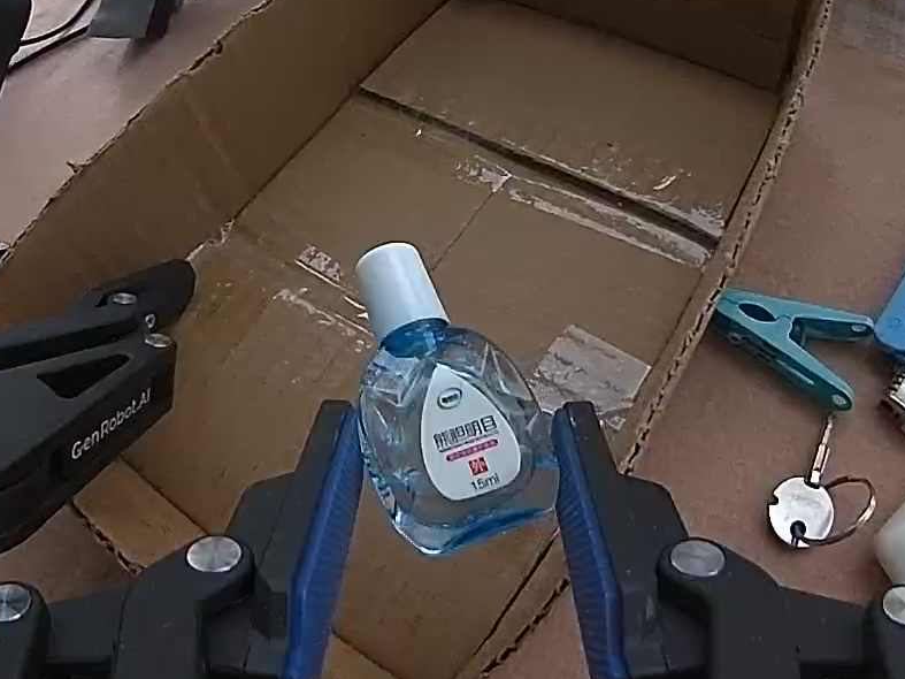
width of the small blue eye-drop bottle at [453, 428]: 3 centimetres.
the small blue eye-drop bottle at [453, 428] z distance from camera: 11 centimetres.
